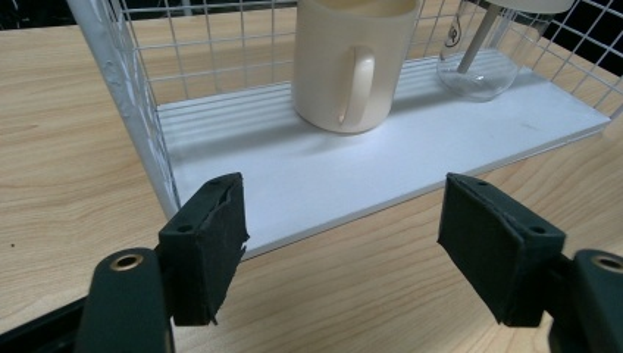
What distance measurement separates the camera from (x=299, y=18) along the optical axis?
0.698 ft

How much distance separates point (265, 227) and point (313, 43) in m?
0.122

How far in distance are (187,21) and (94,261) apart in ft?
1.044

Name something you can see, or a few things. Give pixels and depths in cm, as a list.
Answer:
- cream mug [354, 62]: 18.3 cm

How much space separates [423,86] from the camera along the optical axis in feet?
1.023

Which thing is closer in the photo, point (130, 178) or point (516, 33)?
point (130, 178)

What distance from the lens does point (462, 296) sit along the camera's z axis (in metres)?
0.192

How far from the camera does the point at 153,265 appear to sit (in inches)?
2.51

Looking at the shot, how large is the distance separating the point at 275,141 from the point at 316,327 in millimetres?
131

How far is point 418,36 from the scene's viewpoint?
0.422 metres

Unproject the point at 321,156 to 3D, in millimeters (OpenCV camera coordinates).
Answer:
(7, -15, 235)

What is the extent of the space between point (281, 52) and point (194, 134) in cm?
17.1

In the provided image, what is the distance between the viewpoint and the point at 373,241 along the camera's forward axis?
211 mm

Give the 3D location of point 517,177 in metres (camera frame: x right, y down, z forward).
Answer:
(0.172, 0.000, 0.264)

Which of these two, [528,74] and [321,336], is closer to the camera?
[321,336]

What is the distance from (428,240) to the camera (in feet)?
0.706

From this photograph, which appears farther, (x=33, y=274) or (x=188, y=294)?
(x=33, y=274)

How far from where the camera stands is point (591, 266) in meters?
0.060
